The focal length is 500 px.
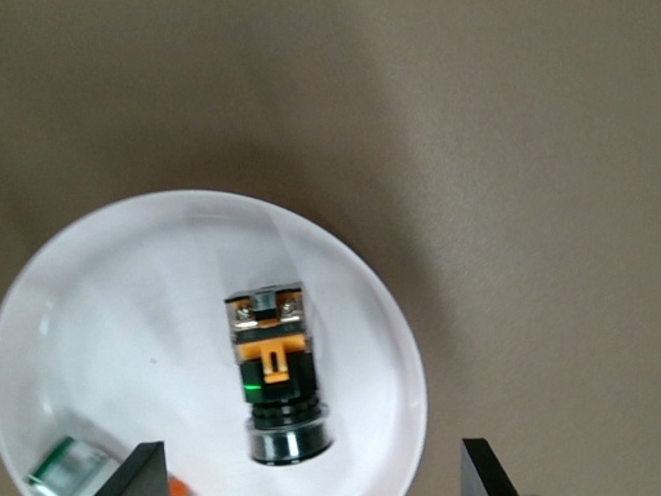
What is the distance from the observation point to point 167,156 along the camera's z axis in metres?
0.213

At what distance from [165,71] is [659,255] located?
222mm

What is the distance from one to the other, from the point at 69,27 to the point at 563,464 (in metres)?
0.289

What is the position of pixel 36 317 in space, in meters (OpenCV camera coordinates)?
(-0.125, 0.030, 0.215)

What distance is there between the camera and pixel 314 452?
19.1cm

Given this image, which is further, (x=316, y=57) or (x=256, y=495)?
(x=256, y=495)

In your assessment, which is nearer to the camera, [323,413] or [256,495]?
[323,413]

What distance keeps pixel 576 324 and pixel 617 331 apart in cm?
1.9

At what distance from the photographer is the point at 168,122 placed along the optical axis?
0.691 ft

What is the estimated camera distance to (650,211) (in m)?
0.207

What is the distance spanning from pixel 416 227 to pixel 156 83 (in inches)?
4.82

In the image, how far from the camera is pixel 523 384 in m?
0.223

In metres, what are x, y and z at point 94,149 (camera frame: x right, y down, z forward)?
(-0.099, -0.041, 0.213)

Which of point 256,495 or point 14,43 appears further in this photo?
point 256,495

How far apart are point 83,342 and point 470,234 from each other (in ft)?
0.580

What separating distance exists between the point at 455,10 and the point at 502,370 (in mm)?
154

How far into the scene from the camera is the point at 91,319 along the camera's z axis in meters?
0.221

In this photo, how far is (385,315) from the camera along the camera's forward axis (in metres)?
0.210

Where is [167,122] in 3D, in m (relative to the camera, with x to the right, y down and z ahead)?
(-0.067, -0.052, 0.211)

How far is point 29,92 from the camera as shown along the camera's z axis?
21.1 cm

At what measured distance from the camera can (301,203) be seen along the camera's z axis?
214 millimetres
